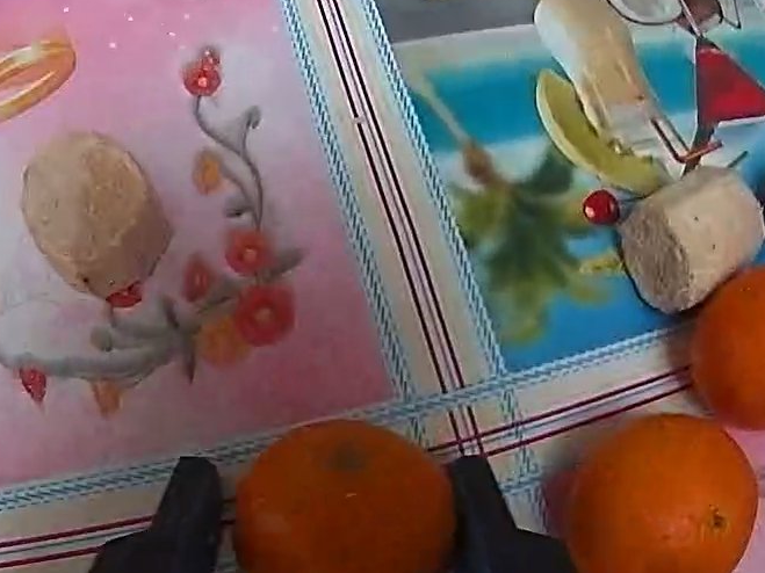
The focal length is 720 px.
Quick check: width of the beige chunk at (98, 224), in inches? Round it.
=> 1 in
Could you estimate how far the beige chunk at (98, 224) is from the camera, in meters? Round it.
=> 0.12 m
